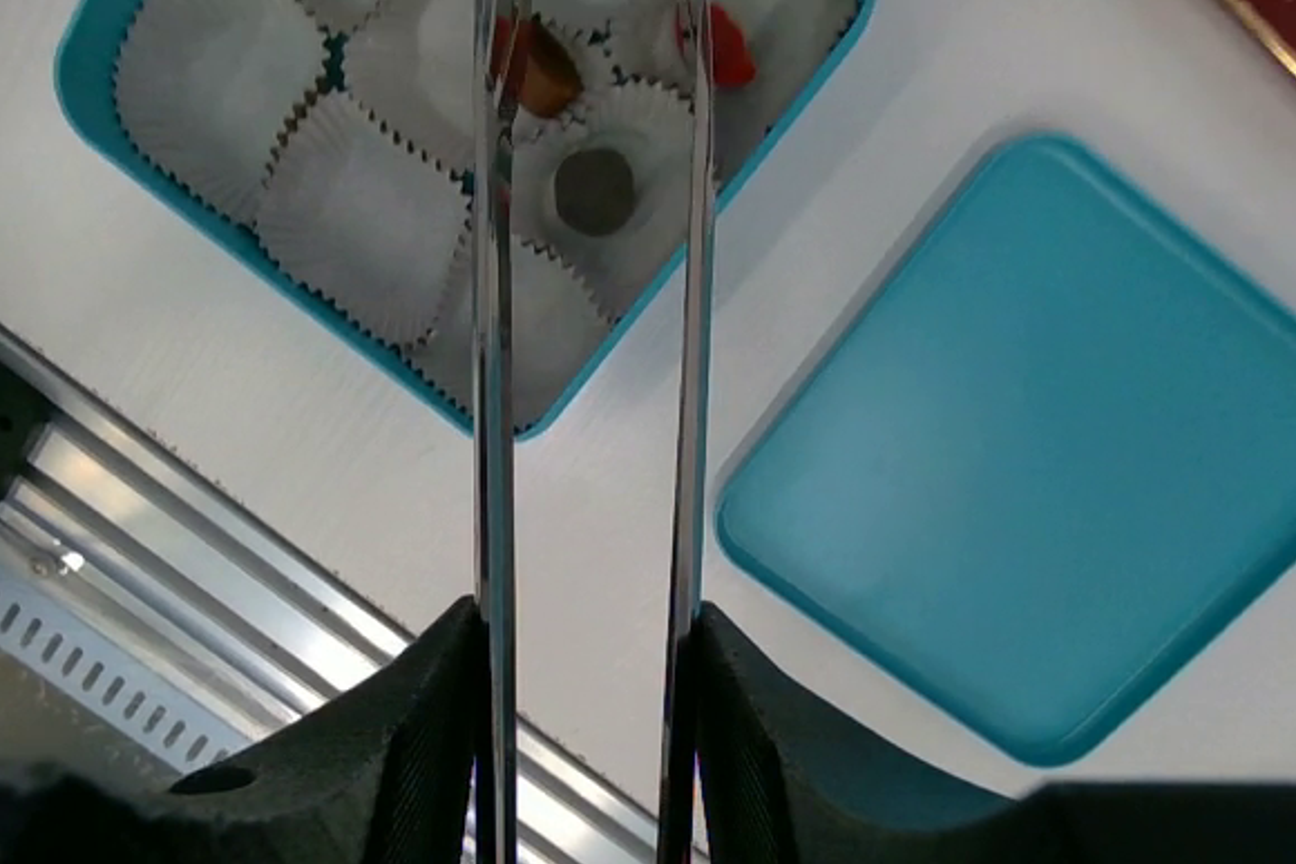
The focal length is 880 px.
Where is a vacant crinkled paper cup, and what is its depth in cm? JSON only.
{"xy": [358, 219], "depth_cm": 31.3}
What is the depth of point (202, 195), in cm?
29.1
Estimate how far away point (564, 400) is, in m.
0.28
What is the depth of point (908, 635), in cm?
35.1
